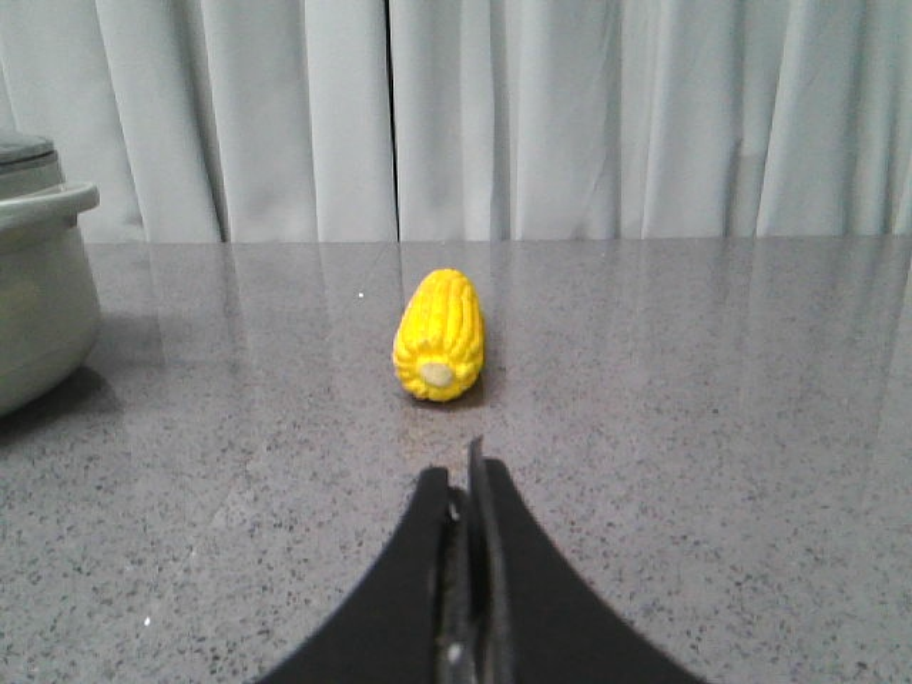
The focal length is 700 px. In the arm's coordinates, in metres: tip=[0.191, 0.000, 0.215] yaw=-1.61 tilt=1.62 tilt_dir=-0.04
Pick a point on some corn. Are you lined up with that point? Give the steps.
Corn: at (438, 348)
Spot straight below the gripper: below the image
Offset right in the image: about -0.017 m
Offset up in the image: about 0.255 m
Image right, in the arm's axes = (cos(yaw), sin(yaw)) = (cos(-1.61), sin(-1.61)) = (-0.039, -0.999)
Image up, in the arm's axes = (-sin(yaw), cos(yaw)) = (0.999, -0.039)
Move = offset right * image right + offset up * image up = -0.017 * (-0.039, -0.999) + 0.255 * (0.999, -0.039) = (0.255, 0.007) m
New position = tip + move = (0.191, 0.000) + (0.255, 0.007) = (0.446, 0.007) m
Distance to move = sqrt(0.255^2 + 0.007^2) = 0.255 m
Lined up (within 0.02 m)? 0.255 >= 0.02, so no
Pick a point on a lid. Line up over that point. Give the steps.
Lid: at (43, 146)
Spot straight below the gripper: below the image
Offset right in the image: about -0.228 m
Offset up in the image: about 0.298 m
Image right, in the arm's axes = (cos(yaw), sin(yaw)) = (cos(-1.61), sin(-1.61)) = (-0.039, -0.999)
Image up, in the arm's axes = (-sin(yaw), cos(yaw)) = (0.999, -0.039)
Move = offset right * image right + offset up * image up = -0.228 * (-0.039, -0.999) + 0.298 * (0.999, -0.039) = (0.307, 0.216) m
New position = tip + move = (0.191, 0.000) + (0.307, 0.216) = (0.498, 0.216) m
Distance to move = sqrt(0.307^2 + 0.216^2) = 0.375 m
Already lined up (within 0.02 m)? 0.375 >= 0.02, so no
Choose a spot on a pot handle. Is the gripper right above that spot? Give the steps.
Pot handle: at (61, 200)
Spot straight below the gripper: below the image
Offset right in the image: about -0.193 m
Offset up in the image: about 0.243 m
Image right, in the arm's axes = (cos(yaw), sin(yaw)) = (cos(-1.61), sin(-1.61)) = (-0.039, -0.999)
Image up, in the arm's axes = (-sin(yaw), cos(yaw)) = (0.999, -0.039)
Move = offset right * image right + offset up * image up = -0.193 * (-0.039, -0.999) + 0.243 * (0.999, -0.039) = (0.250, 0.183) m
New position = tip + move = (0.191, 0.000) + (0.250, 0.183) = (0.441, 0.183) m
Distance to move = sqrt(0.250^2 + 0.183^2) = 0.310 m
Lined up (within 0.02 m)? 0.310 >= 0.02, so no
